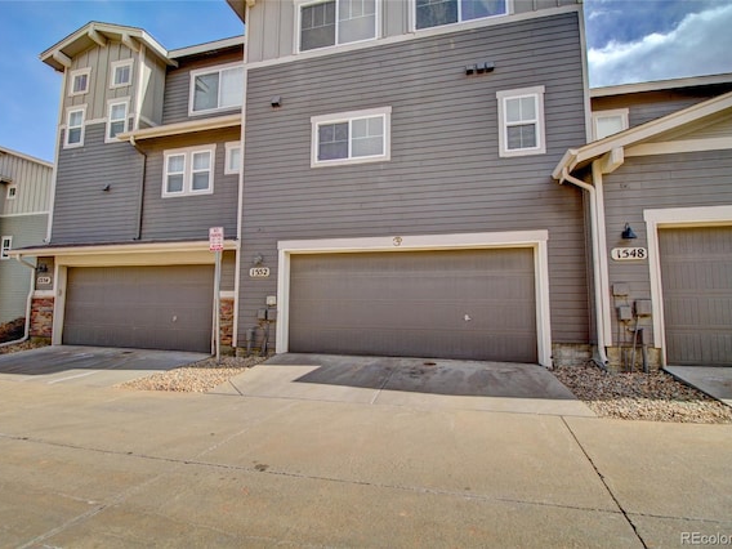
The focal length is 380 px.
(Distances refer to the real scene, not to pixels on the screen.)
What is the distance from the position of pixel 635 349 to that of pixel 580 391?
160 centimetres

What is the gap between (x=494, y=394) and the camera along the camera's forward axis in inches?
216

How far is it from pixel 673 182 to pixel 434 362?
16.5ft

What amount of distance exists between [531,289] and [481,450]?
4.51 metres

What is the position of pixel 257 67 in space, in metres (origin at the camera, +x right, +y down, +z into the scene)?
(-2.71, -5.12, 9.29)

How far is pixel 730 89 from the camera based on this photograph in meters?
9.24

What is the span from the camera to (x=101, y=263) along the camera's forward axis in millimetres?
10244

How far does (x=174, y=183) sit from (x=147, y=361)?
518 cm

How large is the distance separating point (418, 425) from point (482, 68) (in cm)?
709

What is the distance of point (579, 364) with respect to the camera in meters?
6.87

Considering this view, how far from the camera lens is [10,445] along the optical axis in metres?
3.78

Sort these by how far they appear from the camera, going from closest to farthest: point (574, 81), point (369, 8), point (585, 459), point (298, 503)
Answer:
point (298, 503) < point (585, 459) < point (574, 81) < point (369, 8)

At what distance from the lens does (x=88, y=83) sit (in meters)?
12.0

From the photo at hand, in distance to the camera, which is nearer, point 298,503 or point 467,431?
point 298,503

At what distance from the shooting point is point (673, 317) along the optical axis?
6.42m

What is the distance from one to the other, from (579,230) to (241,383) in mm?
6614

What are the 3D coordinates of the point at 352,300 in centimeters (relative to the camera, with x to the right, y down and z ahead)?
(-31, 57, 818)

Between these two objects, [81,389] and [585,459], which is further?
[81,389]

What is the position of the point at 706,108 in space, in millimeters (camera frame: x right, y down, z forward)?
(5334, -2599, 6166)

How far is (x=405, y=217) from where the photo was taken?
7.91m

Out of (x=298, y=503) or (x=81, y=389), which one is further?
(x=81, y=389)

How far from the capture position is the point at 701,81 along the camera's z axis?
907 cm

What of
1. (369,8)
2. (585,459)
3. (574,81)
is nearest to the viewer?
(585,459)
